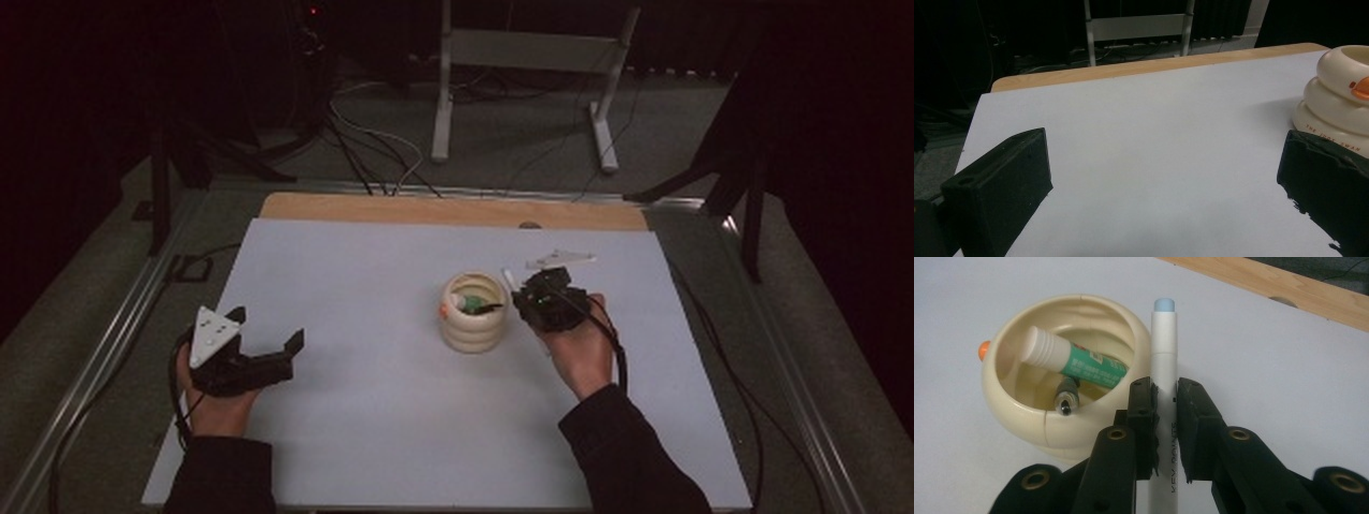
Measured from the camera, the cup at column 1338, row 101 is 23.4cm away.
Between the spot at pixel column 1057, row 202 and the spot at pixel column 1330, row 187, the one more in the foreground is the spot at pixel column 1330, row 187.
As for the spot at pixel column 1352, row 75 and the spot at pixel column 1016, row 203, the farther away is the spot at pixel column 1352, row 75.
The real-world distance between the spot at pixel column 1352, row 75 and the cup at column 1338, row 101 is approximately 2.7cm.
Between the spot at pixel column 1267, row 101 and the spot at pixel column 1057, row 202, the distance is 32.1cm.
